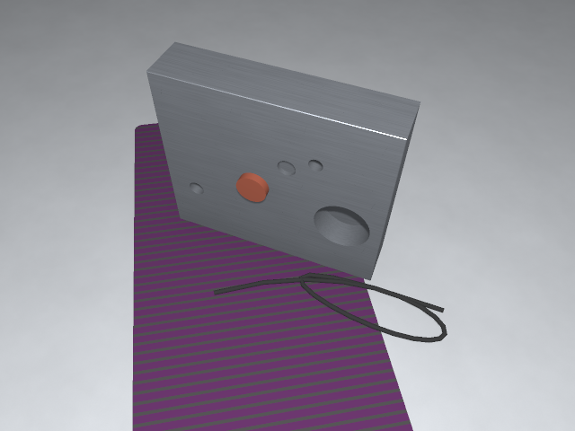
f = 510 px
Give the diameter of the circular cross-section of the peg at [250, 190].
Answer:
3.0 centimetres
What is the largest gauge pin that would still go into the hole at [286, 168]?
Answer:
1.7 centimetres
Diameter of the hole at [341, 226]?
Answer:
5.4 centimetres
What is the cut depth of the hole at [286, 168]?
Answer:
0.4 centimetres
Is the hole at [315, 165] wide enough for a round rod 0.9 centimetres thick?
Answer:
yes
